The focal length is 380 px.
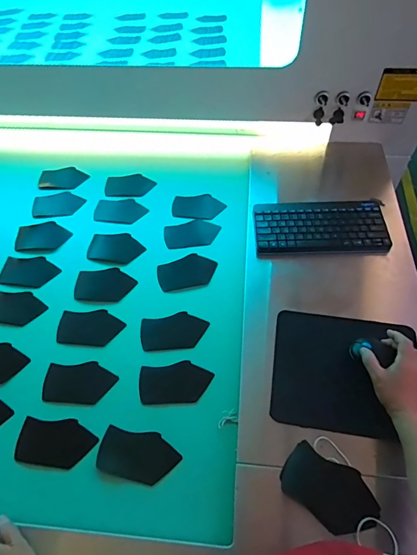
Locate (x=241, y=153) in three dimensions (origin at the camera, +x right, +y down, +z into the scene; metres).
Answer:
(0.089, -0.337, 1.038)

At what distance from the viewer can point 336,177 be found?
1.027 metres

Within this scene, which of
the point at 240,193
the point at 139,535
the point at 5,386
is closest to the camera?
the point at 139,535

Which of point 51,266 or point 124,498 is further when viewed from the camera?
point 51,266

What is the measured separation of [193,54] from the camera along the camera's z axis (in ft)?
4.780

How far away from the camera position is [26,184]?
1021 millimetres

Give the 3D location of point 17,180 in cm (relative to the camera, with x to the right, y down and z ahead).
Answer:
(-51.7, -26.3, 103.3)

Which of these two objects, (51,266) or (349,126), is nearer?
(51,266)

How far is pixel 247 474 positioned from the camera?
580mm

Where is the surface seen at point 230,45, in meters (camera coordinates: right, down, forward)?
(0.084, -0.894, 1.462)

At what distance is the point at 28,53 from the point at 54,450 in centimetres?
150.7

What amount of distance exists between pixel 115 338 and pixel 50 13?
172.7 centimetres

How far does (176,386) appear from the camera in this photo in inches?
27.08

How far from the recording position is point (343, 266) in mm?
783

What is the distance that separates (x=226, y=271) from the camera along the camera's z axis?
32.43 inches

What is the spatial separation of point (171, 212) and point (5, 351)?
479 mm

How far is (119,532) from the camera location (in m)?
0.543

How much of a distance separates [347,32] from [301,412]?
81.2 centimetres

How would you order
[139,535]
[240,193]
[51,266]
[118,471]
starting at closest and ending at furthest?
[139,535]
[118,471]
[51,266]
[240,193]

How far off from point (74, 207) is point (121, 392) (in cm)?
51.2

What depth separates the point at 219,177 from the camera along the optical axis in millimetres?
1007

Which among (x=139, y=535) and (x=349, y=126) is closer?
(x=139, y=535)

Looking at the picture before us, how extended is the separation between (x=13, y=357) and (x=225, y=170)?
66.9cm
